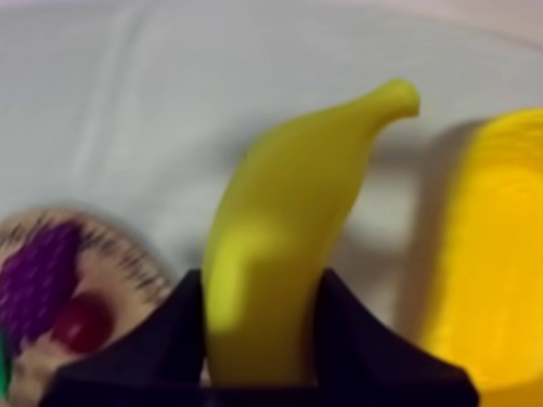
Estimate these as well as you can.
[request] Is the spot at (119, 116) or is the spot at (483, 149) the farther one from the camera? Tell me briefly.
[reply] the spot at (119, 116)
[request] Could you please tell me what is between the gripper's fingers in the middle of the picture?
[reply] It is a yellow banana, which looks like a toy.
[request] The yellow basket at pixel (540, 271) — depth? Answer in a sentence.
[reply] It's about 29.4 centimetres away.
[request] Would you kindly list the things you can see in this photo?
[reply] I can see a yellow banana, black gripper fingers, a yellow container, and a round patterned plate or dish with a bumpy purple item and a round red item, all on a pale surface.
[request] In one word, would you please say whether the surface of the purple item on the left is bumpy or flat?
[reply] Bumpy
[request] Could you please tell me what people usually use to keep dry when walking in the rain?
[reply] An umbrella or raincoat
